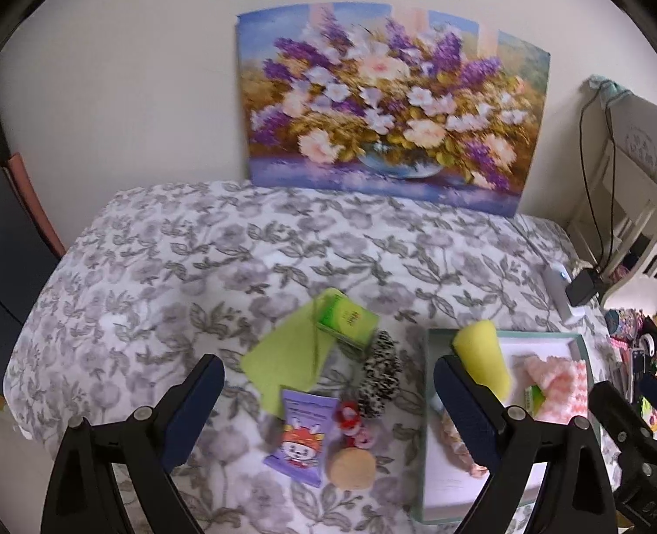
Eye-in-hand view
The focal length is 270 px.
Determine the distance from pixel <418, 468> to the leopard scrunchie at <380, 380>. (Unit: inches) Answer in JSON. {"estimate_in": 4.6}
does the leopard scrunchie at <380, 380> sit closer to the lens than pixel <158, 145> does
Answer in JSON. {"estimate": true}
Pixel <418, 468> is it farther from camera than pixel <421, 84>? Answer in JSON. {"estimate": false}
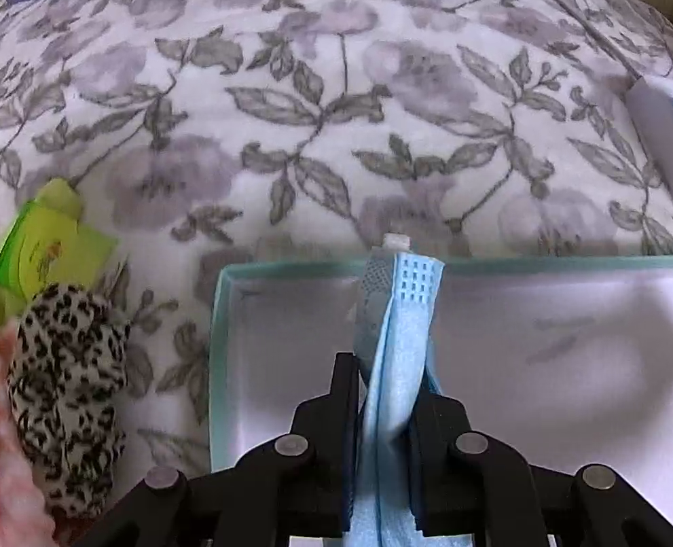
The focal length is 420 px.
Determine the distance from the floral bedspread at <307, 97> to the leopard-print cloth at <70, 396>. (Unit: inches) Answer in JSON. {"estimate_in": 7.8}
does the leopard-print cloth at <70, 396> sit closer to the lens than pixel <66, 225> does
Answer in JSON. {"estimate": true}
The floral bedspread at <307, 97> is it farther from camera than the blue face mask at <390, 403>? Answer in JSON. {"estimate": true}
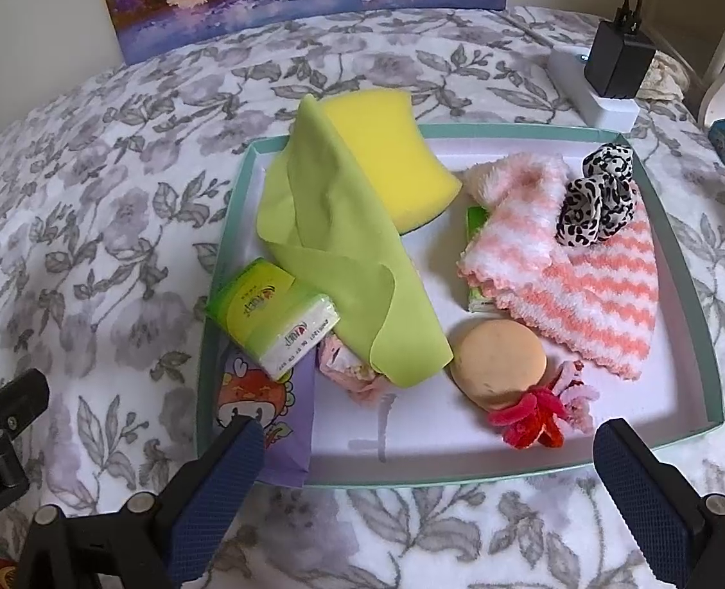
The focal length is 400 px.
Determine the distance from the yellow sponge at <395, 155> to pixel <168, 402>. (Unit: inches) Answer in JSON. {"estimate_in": 8.2}
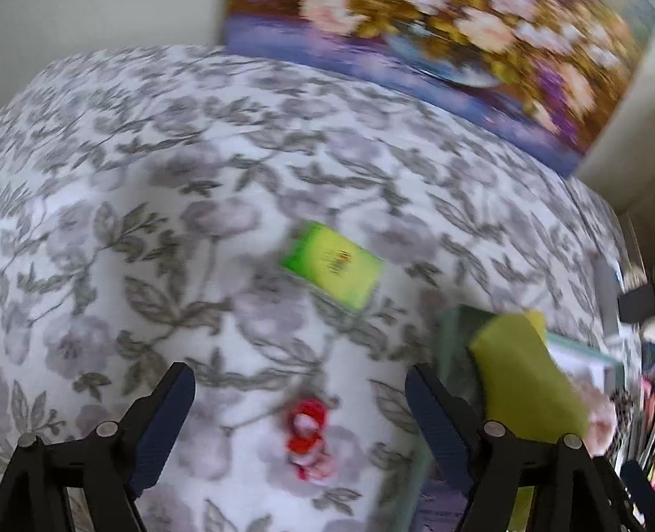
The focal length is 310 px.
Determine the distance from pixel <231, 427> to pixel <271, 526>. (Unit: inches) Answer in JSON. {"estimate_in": 3.2}
